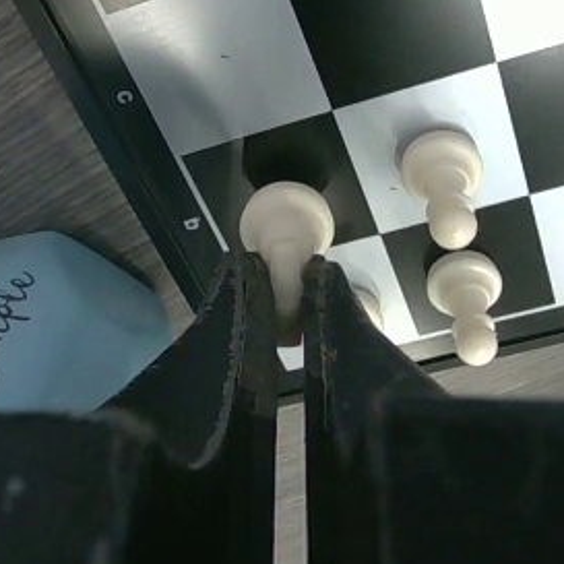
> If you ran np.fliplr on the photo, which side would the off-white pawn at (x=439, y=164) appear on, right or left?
left
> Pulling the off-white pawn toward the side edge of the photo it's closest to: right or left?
right
